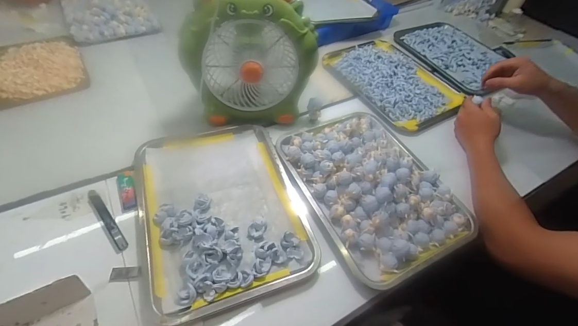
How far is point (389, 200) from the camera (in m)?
0.530
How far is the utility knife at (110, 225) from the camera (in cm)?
48.3
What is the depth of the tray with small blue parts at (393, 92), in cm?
79.5
